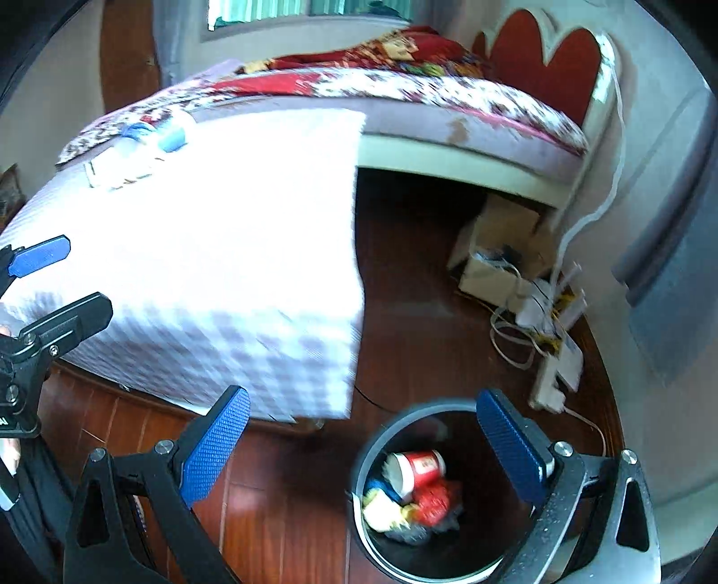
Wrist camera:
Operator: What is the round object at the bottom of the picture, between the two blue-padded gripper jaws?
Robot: A trash bin
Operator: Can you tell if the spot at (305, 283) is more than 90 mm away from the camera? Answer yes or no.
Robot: Yes
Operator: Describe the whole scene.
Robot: A gripper with blue pads is held above a dark bin with some rubbish in it, on a reddish-brown wooden floor. Behind it are a surface draped in a pale checked cloth and a bed with floral bedding and a red and cream headboard. A cardboard box and a tangle of white cables sit on the floor by the wall to the right.
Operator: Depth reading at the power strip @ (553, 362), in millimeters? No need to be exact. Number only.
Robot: 552
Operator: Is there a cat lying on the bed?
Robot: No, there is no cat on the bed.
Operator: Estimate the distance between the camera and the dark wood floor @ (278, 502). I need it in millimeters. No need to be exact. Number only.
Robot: 401
